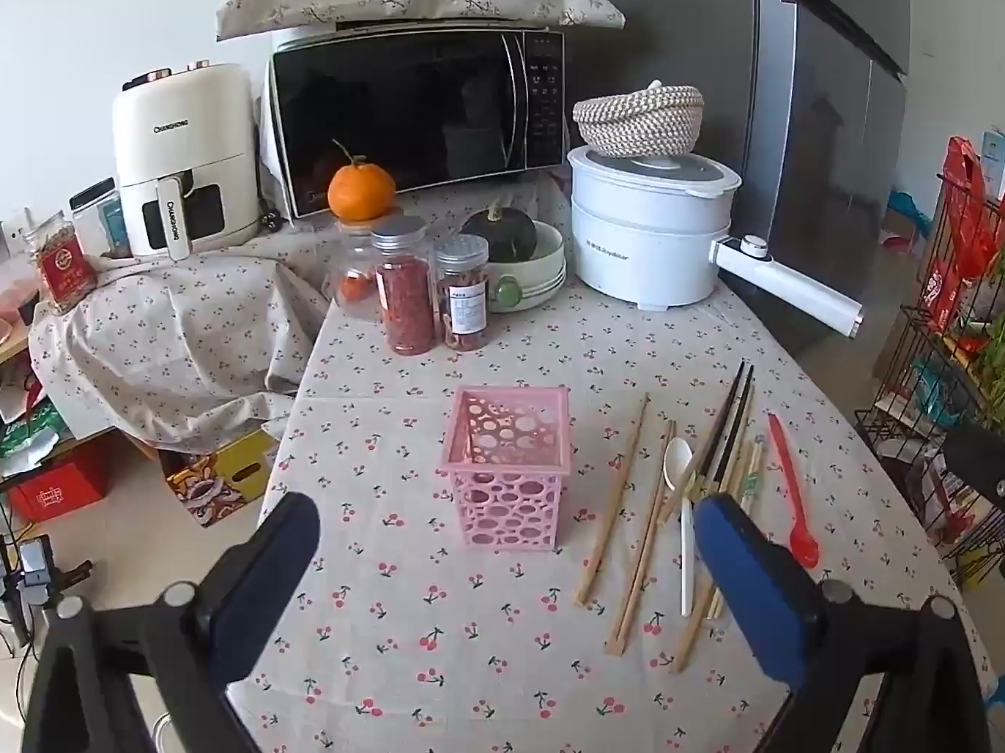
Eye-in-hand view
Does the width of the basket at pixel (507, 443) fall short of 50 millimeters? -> Nope
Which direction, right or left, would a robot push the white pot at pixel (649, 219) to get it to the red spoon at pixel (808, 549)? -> Right
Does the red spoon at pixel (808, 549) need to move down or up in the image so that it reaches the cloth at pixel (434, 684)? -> Down
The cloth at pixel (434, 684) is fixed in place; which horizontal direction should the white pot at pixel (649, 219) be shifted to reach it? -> Left
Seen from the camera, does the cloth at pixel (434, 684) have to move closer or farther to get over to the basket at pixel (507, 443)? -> Farther
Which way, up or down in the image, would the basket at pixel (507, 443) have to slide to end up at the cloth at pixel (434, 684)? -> Down
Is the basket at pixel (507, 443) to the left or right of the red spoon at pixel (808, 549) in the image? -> Left
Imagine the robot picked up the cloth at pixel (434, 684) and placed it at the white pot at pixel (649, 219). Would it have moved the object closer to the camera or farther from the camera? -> Farther
